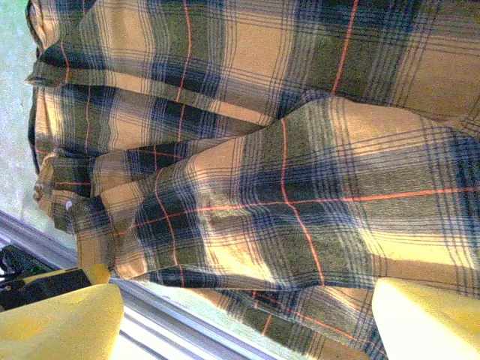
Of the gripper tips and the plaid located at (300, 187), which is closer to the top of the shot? The plaid located at (300, 187) is closer to the top edge than the gripper tips.
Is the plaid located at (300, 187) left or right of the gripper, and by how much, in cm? Roughly 3.6 cm to the right.
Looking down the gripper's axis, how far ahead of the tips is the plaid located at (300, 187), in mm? 104 mm along the approach axis.
